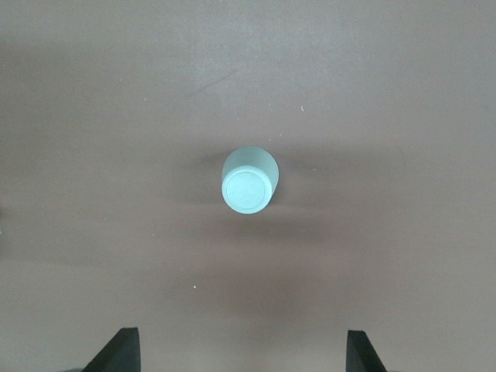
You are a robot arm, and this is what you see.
- From this vantage point, how far off is the light blue cup?
- approx. 38.3 cm
- vertical offset of the light blue cup from the tool axis in the gripper's frame?
- up 7.4 cm
